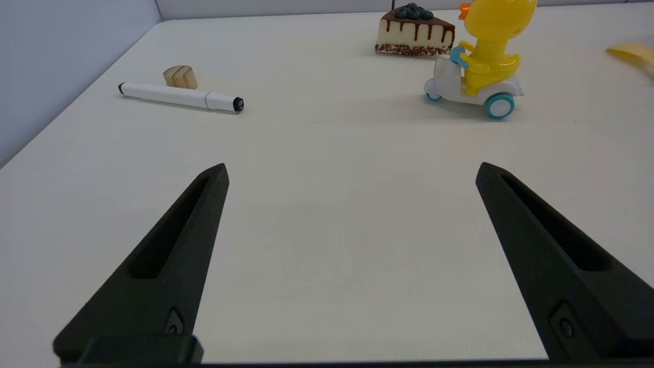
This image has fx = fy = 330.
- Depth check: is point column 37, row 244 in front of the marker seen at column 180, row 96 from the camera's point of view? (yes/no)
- yes
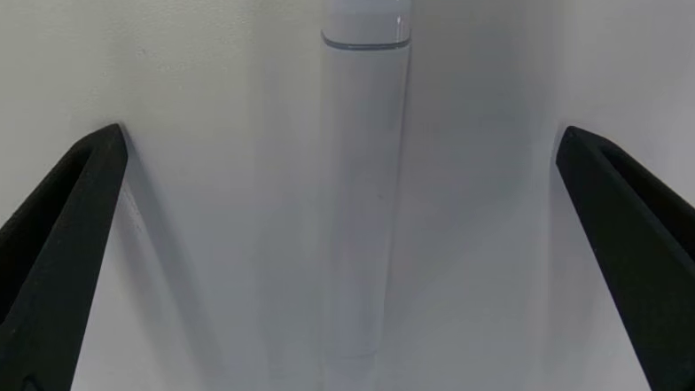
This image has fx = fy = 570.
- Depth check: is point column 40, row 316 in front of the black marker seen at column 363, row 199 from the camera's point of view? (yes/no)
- yes
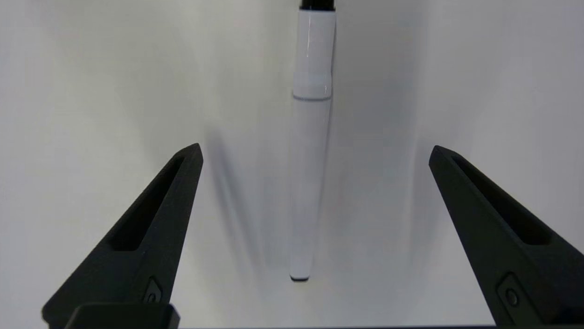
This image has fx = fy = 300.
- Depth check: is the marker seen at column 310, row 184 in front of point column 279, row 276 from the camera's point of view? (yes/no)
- yes
